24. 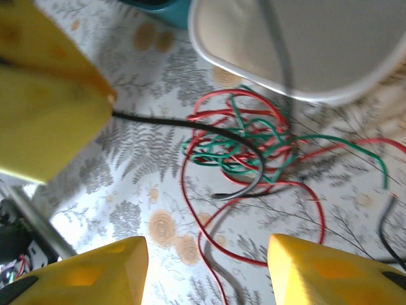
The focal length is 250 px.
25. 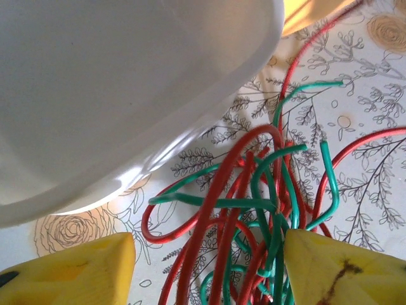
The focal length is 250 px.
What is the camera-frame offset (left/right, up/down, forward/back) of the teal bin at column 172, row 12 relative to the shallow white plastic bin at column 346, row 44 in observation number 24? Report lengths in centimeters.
left by 14.8, then up by 4.5, then forward by 3.2
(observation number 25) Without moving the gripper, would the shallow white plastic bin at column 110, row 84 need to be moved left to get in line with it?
no
